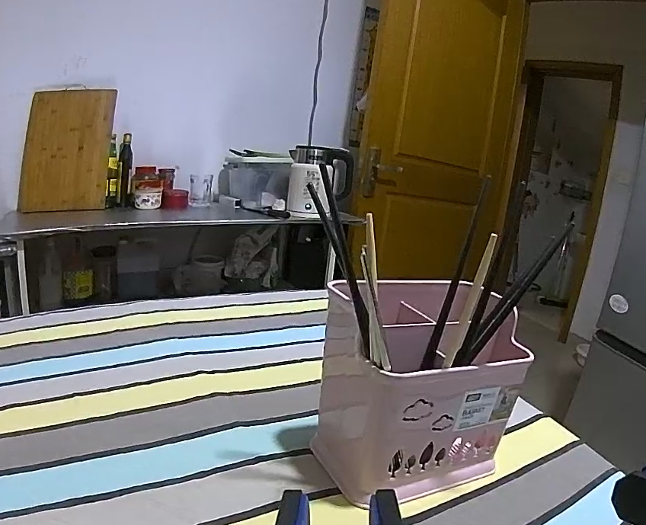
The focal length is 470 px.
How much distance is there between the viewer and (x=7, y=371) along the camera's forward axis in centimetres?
42.8

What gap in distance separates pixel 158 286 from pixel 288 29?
3.792 ft

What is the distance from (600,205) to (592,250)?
318 millimetres

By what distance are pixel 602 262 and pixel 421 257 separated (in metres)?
1.622

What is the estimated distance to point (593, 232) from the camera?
2806 millimetres

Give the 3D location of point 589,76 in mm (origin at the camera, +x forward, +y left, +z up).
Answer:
(2792, -1826, 1459)

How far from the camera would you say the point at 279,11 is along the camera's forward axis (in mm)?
1735

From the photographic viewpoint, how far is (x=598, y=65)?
8.663 feet

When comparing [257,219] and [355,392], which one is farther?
[257,219]

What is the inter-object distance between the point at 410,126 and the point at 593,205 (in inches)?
71.61

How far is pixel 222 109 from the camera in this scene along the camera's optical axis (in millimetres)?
1743

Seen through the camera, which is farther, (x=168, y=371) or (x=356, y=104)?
(x=356, y=104)

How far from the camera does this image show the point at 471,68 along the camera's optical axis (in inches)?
71.91

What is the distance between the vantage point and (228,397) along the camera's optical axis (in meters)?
0.428

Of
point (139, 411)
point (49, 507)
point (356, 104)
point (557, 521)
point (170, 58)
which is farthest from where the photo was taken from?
point (356, 104)

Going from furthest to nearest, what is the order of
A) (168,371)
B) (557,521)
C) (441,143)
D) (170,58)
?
(441,143), (170,58), (168,371), (557,521)

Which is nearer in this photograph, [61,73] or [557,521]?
[557,521]

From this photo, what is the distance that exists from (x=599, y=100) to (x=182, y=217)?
10.064 ft

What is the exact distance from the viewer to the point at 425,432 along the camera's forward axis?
0.997 ft

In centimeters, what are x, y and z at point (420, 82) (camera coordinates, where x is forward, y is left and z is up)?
(171.9, -36.1, 72.2)

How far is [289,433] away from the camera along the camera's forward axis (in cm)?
38.3

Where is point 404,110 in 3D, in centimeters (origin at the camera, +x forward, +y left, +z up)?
(172.2, -29.8, 59.4)

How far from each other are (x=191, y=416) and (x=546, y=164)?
3938 mm
